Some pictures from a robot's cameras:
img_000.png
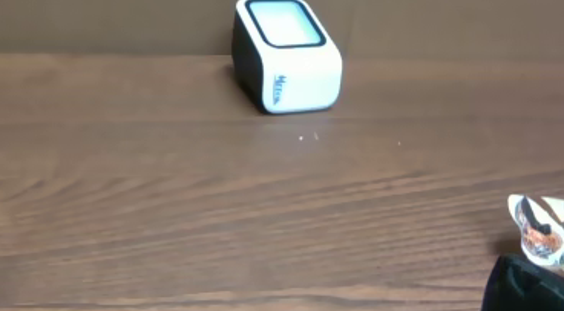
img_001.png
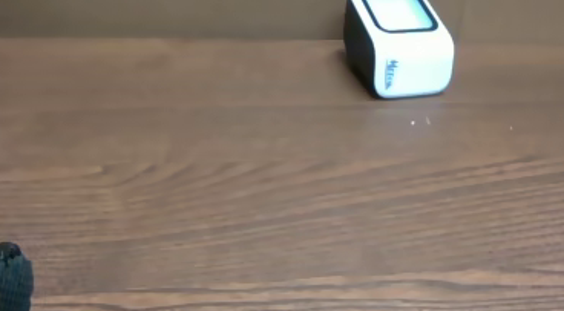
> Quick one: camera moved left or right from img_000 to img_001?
left
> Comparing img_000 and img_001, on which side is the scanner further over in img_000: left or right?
left
